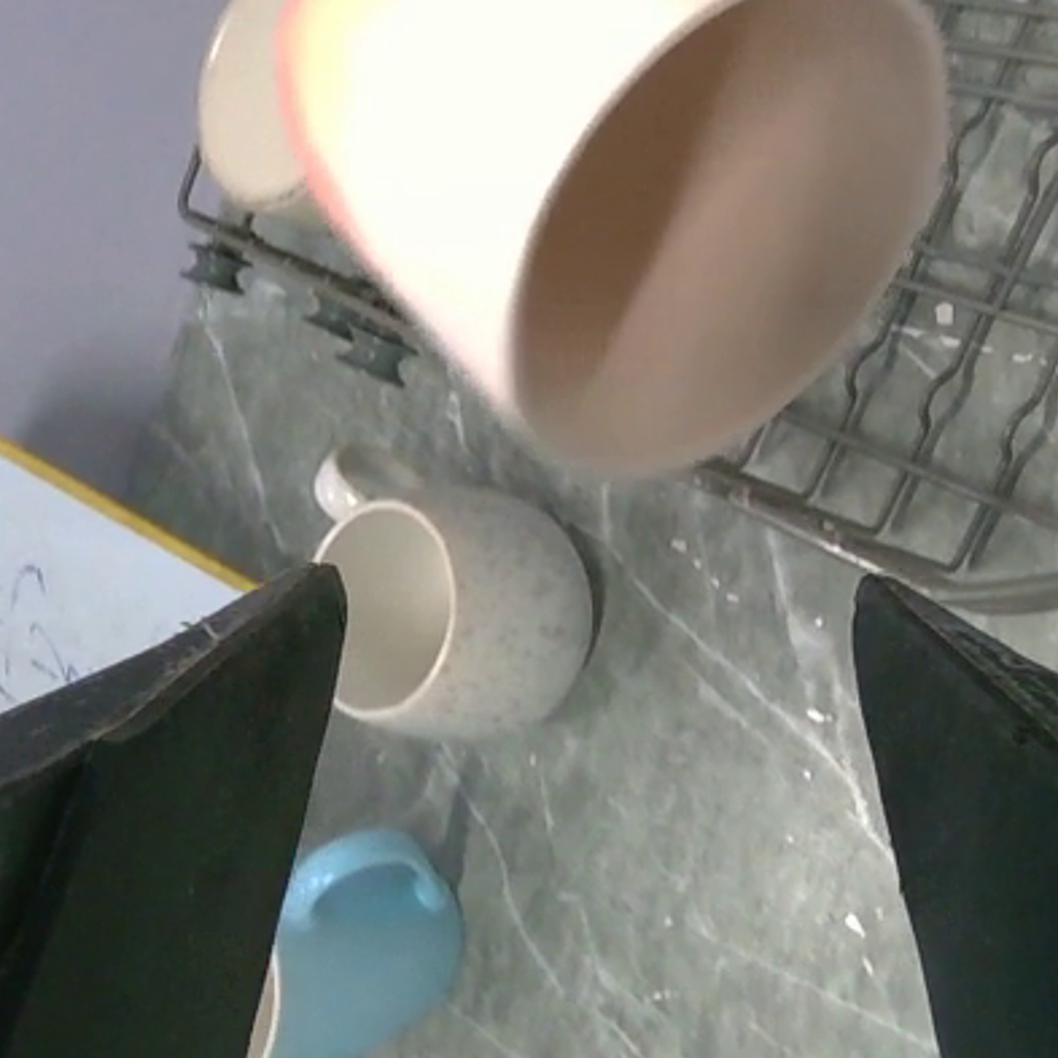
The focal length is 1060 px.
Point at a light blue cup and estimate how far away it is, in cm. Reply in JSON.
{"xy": [372, 930], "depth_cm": 38.7}
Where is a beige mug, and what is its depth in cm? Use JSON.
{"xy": [510, 63], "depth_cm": 12.9}
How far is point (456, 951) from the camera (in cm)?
42.8
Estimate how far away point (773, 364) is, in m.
0.19
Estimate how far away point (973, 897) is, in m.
0.10
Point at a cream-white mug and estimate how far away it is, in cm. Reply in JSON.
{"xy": [467, 588], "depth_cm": 35.5}
